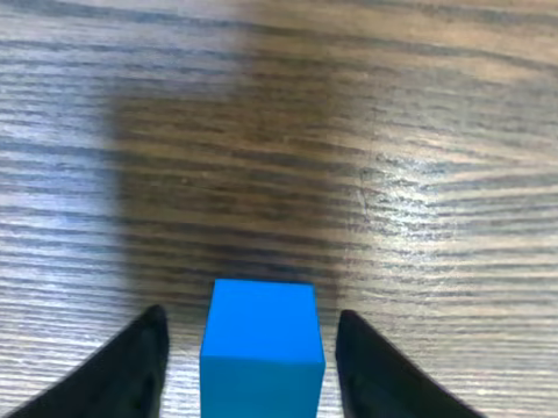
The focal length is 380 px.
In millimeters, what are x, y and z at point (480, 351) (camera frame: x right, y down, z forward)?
(57, 40, 111)

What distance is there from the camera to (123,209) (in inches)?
3.53

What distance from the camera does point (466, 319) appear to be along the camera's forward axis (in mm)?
107

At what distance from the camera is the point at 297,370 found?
76mm

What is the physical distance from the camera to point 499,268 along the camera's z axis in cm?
10.0

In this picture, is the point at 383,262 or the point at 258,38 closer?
the point at 258,38

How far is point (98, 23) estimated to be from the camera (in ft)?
0.241

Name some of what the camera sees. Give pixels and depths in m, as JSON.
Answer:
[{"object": "blue cube", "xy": [264, 347], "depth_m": 0.078}]

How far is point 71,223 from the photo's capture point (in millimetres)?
91

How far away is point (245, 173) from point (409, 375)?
0.052 meters

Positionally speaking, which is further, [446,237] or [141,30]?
[446,237]

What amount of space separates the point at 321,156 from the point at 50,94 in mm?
60

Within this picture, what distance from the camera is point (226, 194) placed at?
8.9 cm

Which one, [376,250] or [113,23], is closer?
[113,23]

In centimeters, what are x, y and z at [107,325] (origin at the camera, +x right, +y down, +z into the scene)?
(-4.9, 3.3, 10.4)

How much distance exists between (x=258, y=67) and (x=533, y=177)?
66 mm

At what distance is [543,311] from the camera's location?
0.348 feet
